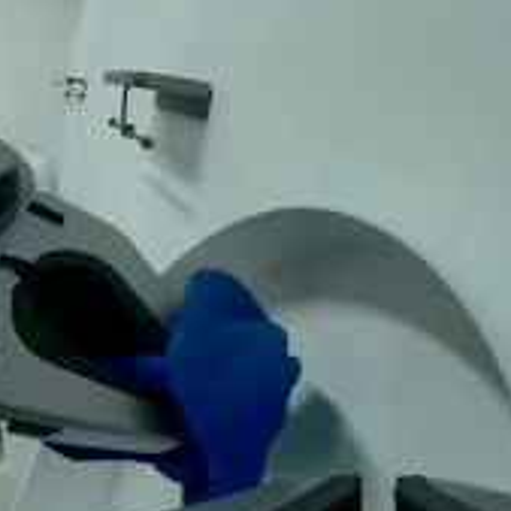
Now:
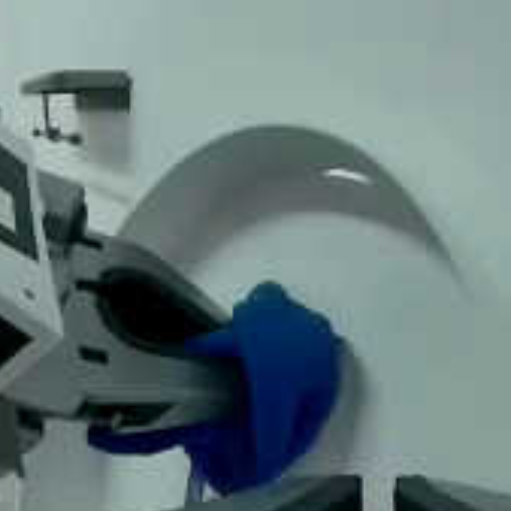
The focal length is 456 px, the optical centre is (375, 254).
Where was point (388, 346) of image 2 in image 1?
hidden
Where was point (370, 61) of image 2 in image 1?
[465, 135]
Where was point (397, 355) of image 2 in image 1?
hidden
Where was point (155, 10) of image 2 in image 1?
[245, 24]
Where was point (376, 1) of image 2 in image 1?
[483, 67]
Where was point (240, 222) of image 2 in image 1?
[290, 293]
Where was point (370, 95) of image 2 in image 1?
[459, 173]
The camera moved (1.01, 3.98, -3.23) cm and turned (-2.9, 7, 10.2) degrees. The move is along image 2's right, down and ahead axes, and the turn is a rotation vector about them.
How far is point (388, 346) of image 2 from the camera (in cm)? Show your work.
Same point in image 1: hidden, so can't triangulate
Depth by eye ≈ 21.6 cm
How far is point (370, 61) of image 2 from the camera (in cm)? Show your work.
Same point in image 1: (465, 135)
Lens distortion: too large to triangulate
Depth by eye ≈ 28.5 cm
